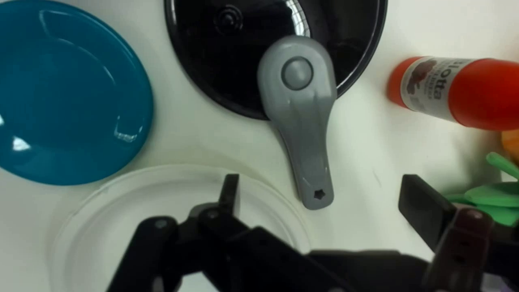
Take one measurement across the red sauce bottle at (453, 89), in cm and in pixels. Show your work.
Physical size ~ 3.2 cm
Edges: (452, 121), (454, 58)
Size in pixels = sqrt((454 - 452)**2 + (121 - 58)**2) = 63 px
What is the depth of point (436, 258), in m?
0.084
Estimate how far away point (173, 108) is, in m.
0.178
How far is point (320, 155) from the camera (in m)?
0.186
